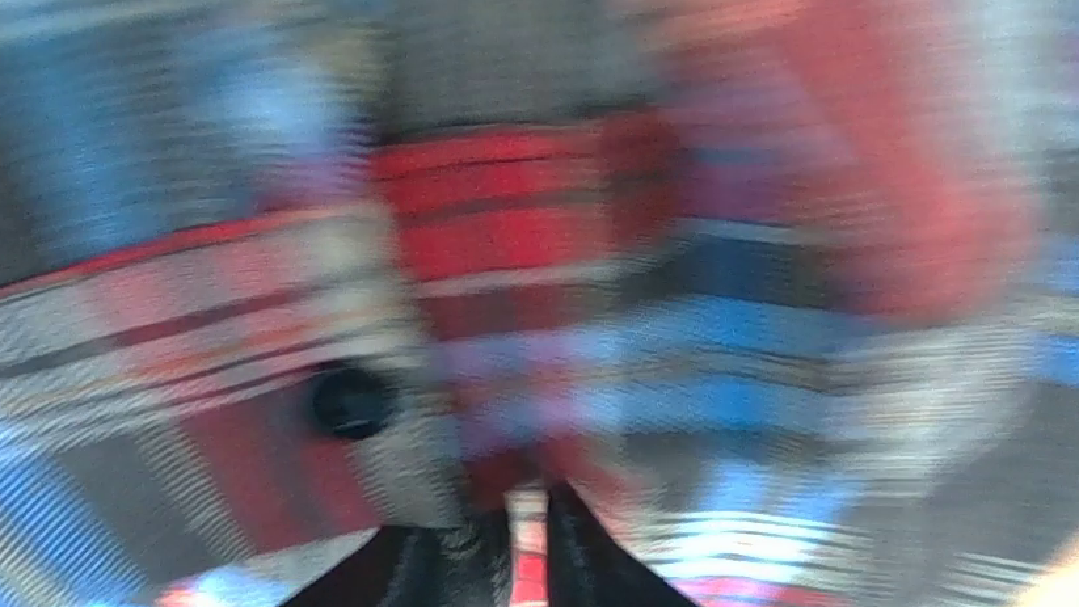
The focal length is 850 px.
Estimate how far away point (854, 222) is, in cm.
11.0
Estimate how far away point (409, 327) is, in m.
0.116
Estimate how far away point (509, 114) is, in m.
0.101
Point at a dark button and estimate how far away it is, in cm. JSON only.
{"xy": [352, 401], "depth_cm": 12.2}
